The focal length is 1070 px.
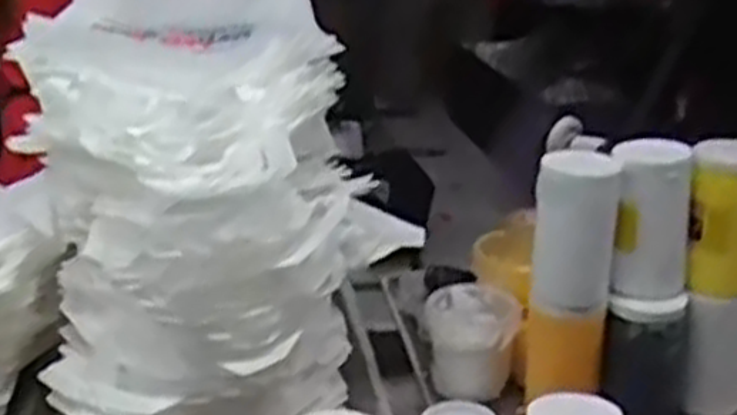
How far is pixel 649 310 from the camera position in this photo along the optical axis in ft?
4.249

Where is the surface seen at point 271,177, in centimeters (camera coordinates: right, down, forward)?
(-10.0, -3.1, 111.2)

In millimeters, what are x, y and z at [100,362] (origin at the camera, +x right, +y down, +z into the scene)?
(-307, 178, 1233)

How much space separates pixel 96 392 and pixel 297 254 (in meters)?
0.292

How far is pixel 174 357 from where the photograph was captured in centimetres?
118.9

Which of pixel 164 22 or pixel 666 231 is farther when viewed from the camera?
pixel 164 22

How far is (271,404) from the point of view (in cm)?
123.8

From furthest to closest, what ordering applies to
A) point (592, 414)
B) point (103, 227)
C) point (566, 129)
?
point (566, 129), point (103, 227), point (592, 414)

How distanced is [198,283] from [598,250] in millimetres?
479

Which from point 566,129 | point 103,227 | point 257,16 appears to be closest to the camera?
point 103,227

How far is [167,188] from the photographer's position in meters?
1.116

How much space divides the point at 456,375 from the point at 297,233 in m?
0.332

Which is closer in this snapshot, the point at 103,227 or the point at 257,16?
the point at 103,227

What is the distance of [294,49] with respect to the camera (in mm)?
1345

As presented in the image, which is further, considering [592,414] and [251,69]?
[251,69]

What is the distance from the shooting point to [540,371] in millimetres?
1363

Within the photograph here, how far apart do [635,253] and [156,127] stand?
22.87 inches

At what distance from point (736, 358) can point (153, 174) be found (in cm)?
74.6

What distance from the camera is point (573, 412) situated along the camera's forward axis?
1047 millimetres

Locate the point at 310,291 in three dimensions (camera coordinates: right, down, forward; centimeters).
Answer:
(-6.2, 9.0, 114.2)

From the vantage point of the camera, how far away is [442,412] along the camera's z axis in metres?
1.312

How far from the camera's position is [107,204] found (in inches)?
46.63

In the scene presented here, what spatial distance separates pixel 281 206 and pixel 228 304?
0.385ft
